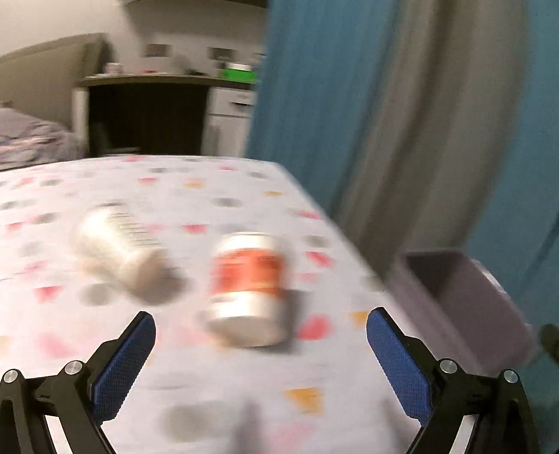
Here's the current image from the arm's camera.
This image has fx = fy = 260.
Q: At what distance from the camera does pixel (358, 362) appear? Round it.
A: Approx. 8 inches.
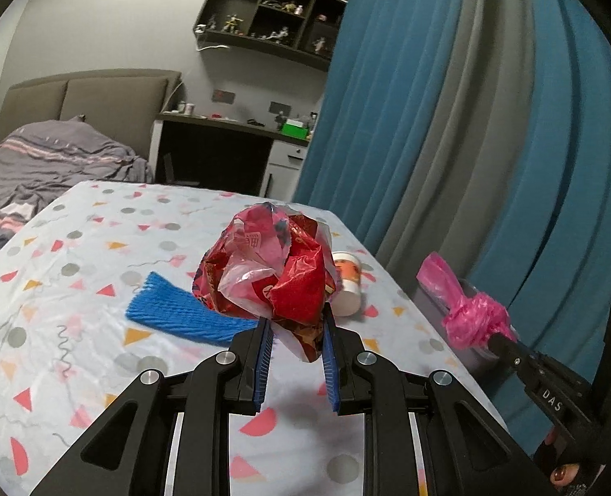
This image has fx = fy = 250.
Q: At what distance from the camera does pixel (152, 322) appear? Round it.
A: Approx. 9 inches.
